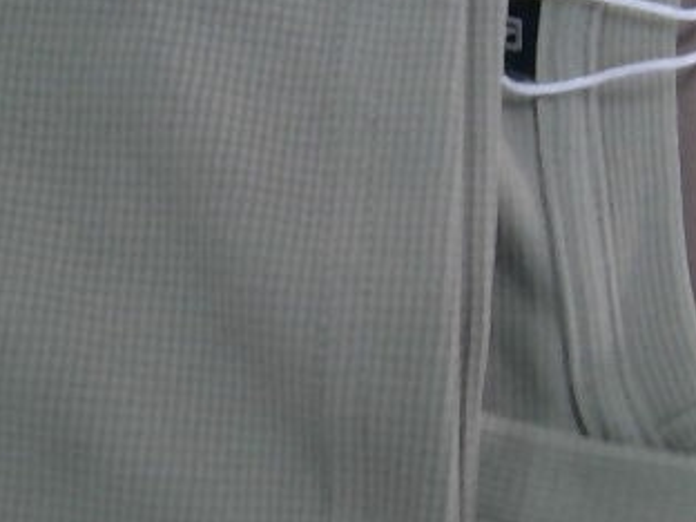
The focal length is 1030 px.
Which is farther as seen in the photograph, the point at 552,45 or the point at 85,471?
the point at 552,45

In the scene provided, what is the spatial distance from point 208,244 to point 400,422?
4.4 cm

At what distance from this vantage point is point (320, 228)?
177 millimetres

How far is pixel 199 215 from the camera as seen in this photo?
0.572ft

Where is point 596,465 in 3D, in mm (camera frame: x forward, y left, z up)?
(177, -42, -35)

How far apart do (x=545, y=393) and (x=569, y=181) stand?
39 mm

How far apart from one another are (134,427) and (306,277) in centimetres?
3.8

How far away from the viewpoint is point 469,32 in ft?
0.61

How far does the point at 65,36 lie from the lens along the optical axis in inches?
6.97

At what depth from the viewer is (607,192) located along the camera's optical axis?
0.19 meters

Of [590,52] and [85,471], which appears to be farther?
[590,52]

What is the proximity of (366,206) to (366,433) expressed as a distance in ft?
0.13

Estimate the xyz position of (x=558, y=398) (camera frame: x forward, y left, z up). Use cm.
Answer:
(18.5, -3.8, -2.5)

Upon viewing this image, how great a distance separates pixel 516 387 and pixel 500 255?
0.078ft

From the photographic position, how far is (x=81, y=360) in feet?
0.56

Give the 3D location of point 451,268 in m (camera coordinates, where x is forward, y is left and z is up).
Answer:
(0.174, -0.017, -0.001)

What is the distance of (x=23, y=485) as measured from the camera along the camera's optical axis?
0.17 metres

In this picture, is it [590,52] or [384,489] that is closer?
[384,489]

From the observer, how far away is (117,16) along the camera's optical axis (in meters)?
0.18

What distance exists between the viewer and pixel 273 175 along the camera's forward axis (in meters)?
0.18
